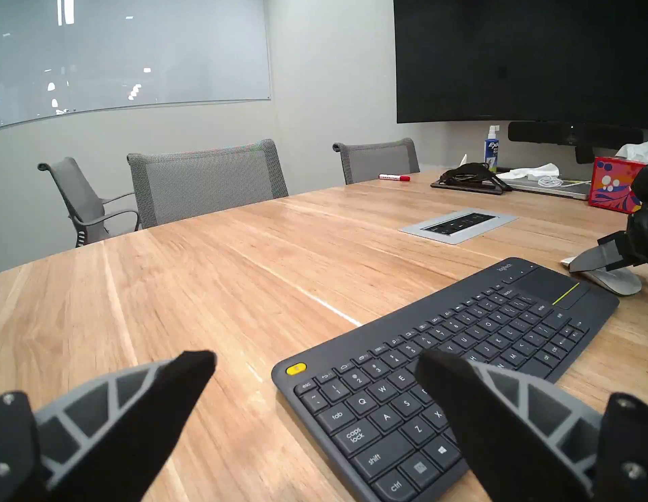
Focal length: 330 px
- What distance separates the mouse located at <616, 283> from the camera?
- Approximately 13.6 inches.
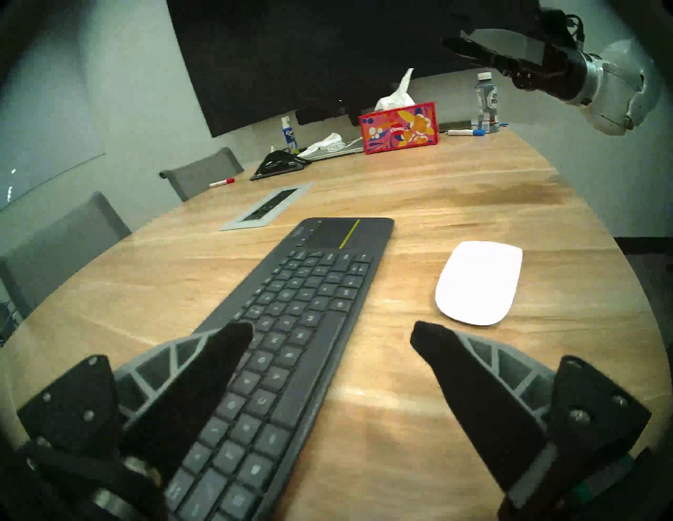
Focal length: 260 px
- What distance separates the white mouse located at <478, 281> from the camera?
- Approximately 8.1 inches.
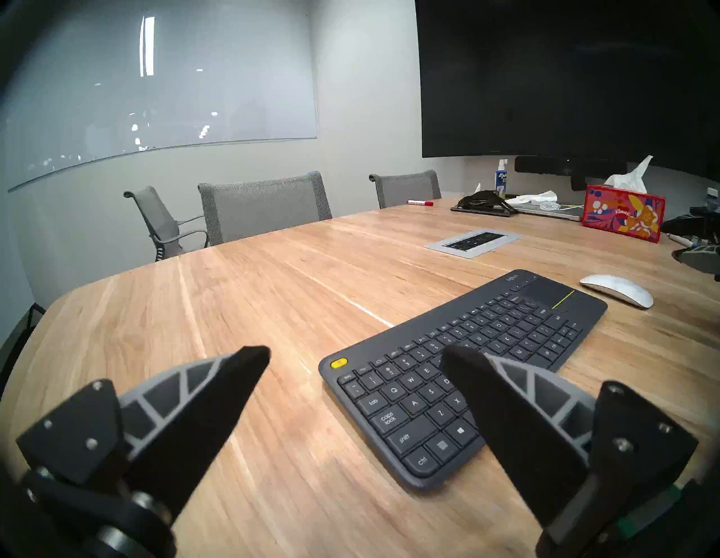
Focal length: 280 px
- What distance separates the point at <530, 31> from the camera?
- Approximately 35.3 inches.
